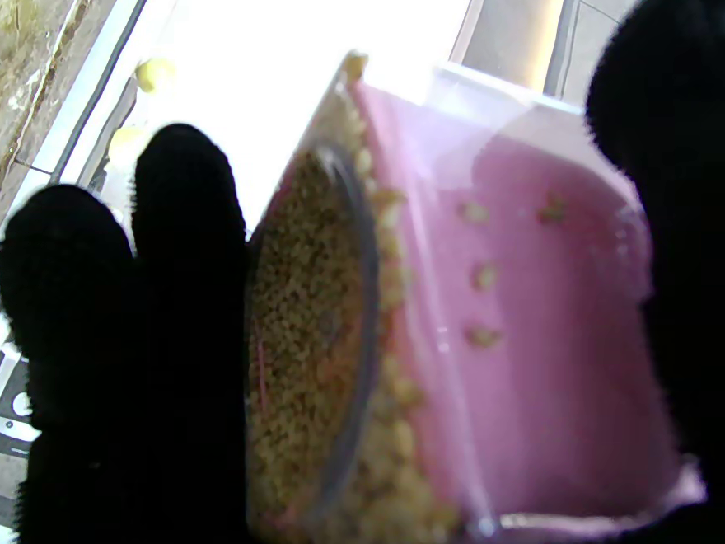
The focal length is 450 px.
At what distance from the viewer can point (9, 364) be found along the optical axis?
38.6 centimetres

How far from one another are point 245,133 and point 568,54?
42.9cm

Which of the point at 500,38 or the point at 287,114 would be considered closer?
the point at 287,114

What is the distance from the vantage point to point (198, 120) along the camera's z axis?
446 mm

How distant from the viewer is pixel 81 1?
1.231 feet

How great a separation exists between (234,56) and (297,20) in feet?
0.272

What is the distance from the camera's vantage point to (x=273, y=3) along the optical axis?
482mm

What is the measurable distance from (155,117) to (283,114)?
128mm

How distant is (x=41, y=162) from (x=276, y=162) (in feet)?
0.716

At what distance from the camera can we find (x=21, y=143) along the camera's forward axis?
1.201 feet

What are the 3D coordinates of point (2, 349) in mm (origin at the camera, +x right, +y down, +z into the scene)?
(-321, 69, 386)

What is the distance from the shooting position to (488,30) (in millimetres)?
554

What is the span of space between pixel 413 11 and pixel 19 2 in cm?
39.6

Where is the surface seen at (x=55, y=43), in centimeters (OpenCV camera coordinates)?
(-25.6, -19.1, 35.8)

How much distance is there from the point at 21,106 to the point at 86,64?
0.112 metres

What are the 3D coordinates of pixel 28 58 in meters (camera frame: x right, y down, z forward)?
(-0.255, -0.163, 0.328)

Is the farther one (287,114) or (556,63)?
(556,63)

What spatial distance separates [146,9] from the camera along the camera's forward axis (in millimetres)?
454

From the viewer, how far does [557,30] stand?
58.5 cm

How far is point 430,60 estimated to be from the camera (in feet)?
1.713
